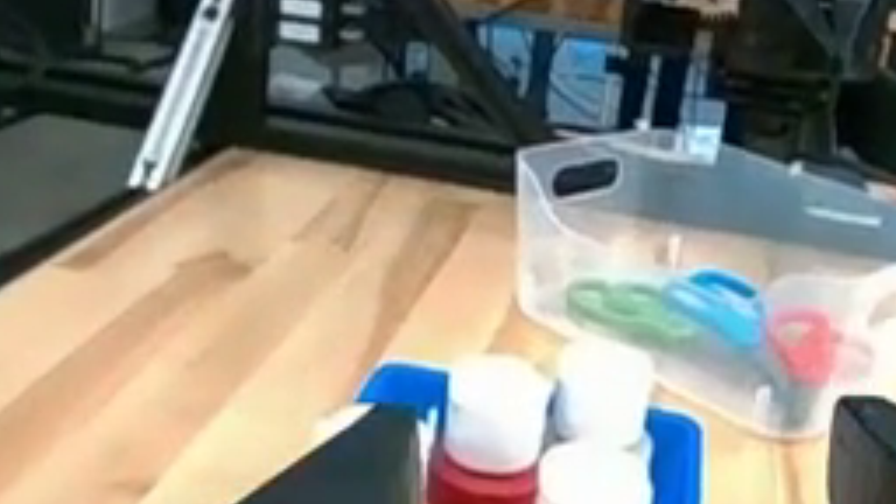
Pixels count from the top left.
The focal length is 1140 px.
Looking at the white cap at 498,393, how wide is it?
The width of the white cap at 498,393 is 0.027 meters.

